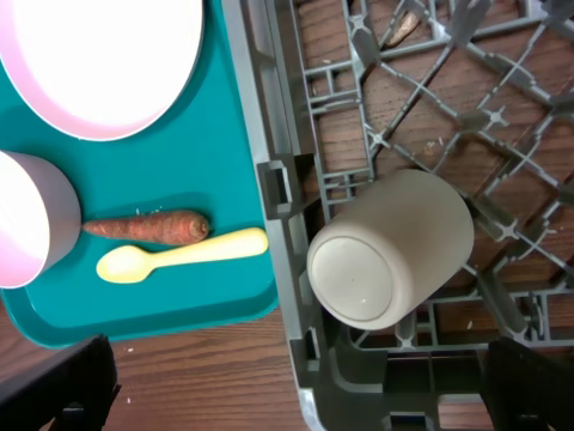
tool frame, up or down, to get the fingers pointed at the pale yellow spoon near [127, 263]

down

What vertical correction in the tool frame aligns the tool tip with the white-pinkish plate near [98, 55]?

58 mm up

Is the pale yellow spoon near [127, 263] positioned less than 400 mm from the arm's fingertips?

yep

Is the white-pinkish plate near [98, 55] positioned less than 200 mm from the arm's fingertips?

nope

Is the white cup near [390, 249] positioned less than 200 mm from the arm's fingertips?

yep

